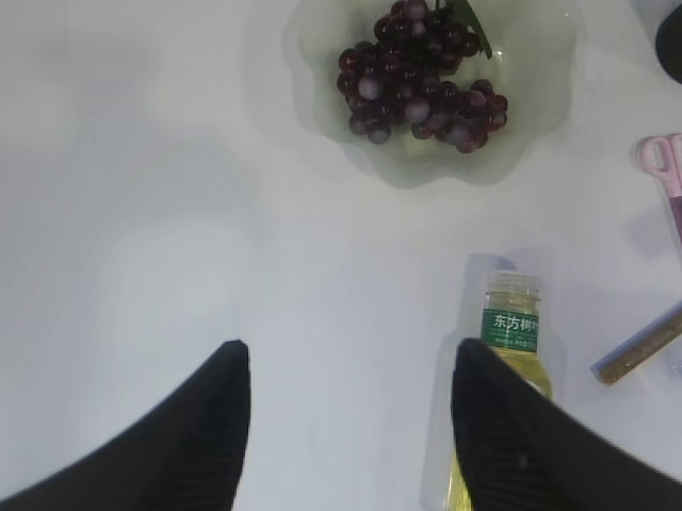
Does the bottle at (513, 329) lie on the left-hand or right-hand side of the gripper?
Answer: right
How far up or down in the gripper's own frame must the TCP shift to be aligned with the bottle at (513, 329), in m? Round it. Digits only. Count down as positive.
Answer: 0.13
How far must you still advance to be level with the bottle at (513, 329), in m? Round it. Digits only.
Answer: 0.23
